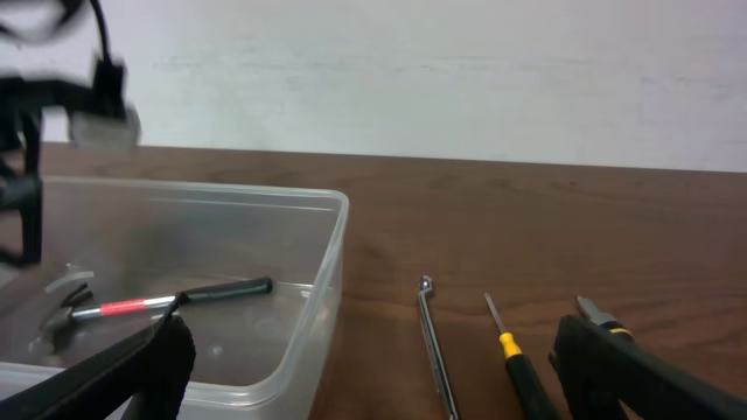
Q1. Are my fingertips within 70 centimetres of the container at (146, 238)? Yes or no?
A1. Yes.

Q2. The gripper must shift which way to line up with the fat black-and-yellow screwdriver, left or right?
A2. Right.

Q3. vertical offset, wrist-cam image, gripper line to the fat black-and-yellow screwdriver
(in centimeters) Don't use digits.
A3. Down by fourteen centimetres.

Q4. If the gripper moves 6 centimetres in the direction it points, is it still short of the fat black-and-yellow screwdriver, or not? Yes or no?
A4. Yes.

